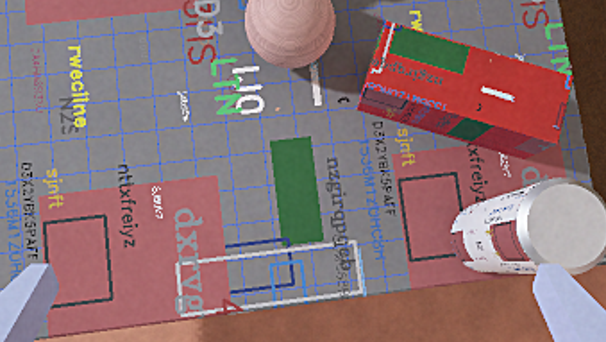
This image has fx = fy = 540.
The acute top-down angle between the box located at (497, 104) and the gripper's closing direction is 16 degrees.
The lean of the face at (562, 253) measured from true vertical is 90 degrees.
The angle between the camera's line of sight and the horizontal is 80 degrees.
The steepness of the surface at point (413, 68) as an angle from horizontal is 0 degrees.
